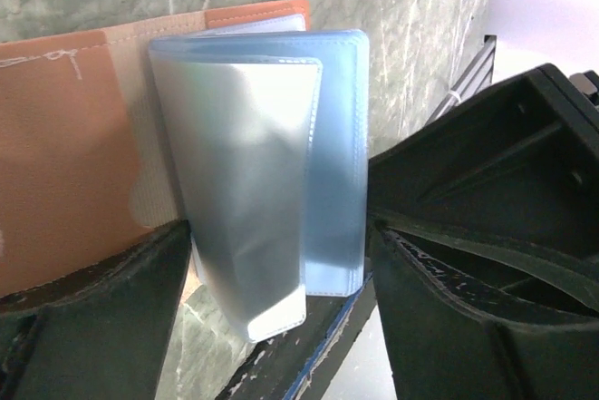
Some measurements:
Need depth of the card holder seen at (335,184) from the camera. Approx. 128 millimeters.
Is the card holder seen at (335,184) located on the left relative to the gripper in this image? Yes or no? No.
